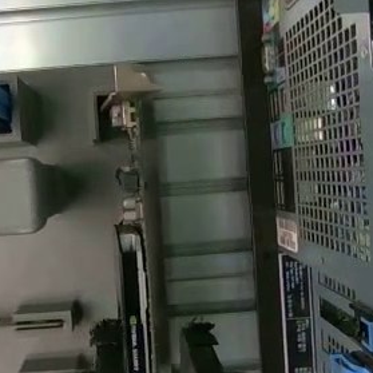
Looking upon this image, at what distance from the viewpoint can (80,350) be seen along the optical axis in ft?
1.09

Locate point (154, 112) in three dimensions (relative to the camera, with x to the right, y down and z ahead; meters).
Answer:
(-0.021, -0.048, 0.343)

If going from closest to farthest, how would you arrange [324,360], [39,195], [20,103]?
[39,195]
[20,103]
[324,360]

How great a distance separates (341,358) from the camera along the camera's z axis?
23.2cm

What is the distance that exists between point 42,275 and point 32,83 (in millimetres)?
125

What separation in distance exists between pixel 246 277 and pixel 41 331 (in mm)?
137

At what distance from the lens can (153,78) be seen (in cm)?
34.2

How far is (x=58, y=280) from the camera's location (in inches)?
13.13

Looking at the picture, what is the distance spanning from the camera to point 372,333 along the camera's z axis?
0.21 m

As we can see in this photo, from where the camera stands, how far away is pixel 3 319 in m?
0.32

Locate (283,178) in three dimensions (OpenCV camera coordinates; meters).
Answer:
(0.056, -0.005, 0.313)

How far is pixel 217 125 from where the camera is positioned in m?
0.35

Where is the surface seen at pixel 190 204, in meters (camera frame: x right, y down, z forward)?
(0.002, 0.011, 0.346)

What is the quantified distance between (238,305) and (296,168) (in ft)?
0.35

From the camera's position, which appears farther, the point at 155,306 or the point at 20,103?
the point at 155,306

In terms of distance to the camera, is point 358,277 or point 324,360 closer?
point 358,277

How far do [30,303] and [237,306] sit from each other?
0.14 m

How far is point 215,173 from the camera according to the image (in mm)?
347

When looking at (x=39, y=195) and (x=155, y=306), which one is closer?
(x=39, y=195)

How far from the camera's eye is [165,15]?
1.117 ft

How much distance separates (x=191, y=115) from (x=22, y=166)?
16.9 cm

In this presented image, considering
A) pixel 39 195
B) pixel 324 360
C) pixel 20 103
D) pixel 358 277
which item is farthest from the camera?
pixel 324 360

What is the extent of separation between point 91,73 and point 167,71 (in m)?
0.05
